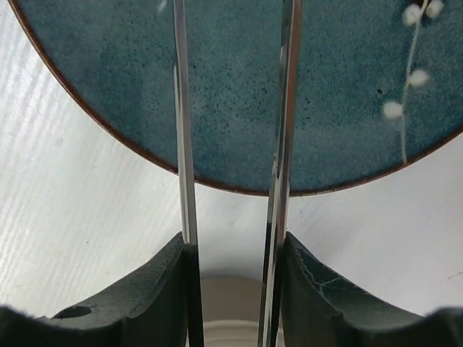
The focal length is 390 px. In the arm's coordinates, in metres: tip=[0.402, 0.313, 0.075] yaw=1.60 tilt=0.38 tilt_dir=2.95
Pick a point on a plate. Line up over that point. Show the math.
Plate: at (418, 41)
Where the gripper would land: (228, 195)
Error right in the image ≈ 0.082 m
Error up in the image ≈ 0.066 m
Image right, in the arm's axes = (cos(yaw), sin(yaw)) = (cos(1.60), sin(1.60)) = (-0.029, 1.000)
Image up, in the arm's axes = (-sin(yaw), cos(yaw)) = (-1.000, -0.029)
Move = error right × image right + error up × image up = 0.082 × (-0.029, 1.000) + 0.066 × (-1.000, -0.029) = (-0.068, 0.080) m
Target = tip + move = (0.402, 0.313) + (-0.068, 0.080) = (0.334, 0.393) m
Distance to move = √((-0.068)² + 0.080²) = 0.105 m
Lined up to begin with (within 0.02 m)? 0.105 ≥ 0.02, so no
